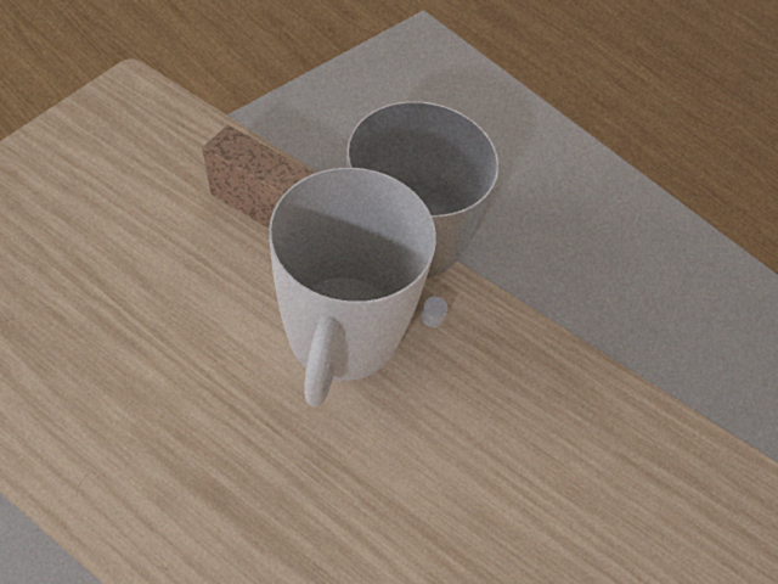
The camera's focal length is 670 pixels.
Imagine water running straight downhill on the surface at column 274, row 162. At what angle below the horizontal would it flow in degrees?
~0°
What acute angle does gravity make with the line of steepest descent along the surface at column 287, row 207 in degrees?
~1°
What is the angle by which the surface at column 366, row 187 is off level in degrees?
~89°
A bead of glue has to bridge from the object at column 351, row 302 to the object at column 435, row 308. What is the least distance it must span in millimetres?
~15 millimetres
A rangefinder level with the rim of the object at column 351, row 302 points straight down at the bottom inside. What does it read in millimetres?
~103 millimetres
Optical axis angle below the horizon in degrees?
~58°
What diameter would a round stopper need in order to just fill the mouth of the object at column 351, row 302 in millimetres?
~85 millimetres
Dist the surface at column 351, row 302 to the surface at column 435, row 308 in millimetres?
~125 millimetres
